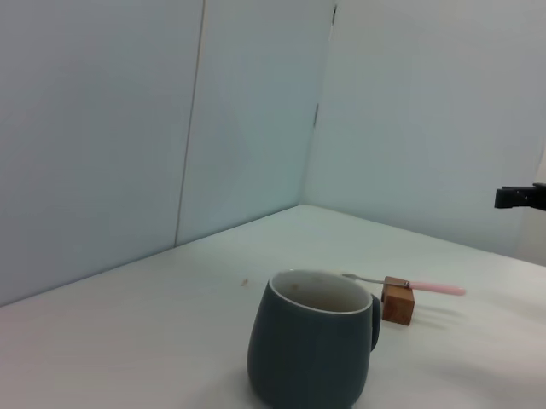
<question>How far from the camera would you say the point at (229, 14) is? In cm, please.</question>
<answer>~68.0cm</answer>
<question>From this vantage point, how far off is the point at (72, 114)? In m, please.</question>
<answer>~0.492m</answer>
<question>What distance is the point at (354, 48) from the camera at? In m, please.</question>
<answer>~0.976m</answer>
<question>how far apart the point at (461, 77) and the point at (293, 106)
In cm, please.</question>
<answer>~29.6cm</answer>
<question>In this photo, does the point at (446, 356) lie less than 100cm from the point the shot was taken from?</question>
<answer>yes</answer>
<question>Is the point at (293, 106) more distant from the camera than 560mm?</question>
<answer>yes</answer>
